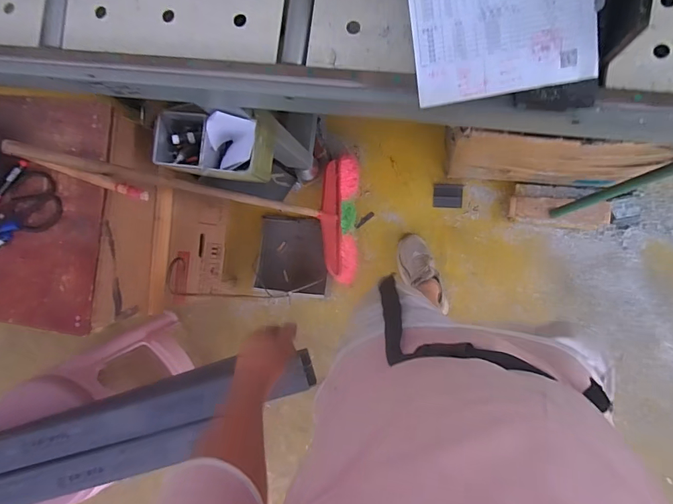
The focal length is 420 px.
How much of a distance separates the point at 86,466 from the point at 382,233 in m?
0.978

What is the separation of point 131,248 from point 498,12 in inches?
30.81

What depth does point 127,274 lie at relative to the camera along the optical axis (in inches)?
34.93

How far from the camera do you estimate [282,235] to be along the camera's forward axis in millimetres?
1445

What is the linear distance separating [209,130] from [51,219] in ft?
1.101

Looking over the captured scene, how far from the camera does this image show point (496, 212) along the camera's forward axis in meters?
1.325

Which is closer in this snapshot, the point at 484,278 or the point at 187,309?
the point at 484,278

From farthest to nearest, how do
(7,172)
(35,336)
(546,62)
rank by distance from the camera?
(35,336)
(7,172)
(546,62)

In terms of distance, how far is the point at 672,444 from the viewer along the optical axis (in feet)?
4.072

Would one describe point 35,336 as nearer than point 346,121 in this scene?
No

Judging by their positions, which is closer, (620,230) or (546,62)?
(546,62)

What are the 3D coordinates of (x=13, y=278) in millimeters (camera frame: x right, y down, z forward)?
(-602, 49, 805)

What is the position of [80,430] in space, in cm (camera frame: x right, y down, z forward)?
(-52.9, 36.9, 88.7)

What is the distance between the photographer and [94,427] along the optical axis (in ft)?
2.914

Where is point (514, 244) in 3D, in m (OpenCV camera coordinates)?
(0.564, -0.025, 1.324)

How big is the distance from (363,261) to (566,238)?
635mm

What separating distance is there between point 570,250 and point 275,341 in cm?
105.9

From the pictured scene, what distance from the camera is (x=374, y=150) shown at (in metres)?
1.366

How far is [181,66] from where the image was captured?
64.0 centimetres

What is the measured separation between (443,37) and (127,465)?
38.83 inches

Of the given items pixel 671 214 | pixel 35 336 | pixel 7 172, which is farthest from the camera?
pixel 35 336

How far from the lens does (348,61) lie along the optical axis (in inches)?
23.73

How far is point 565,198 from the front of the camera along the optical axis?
1270mm
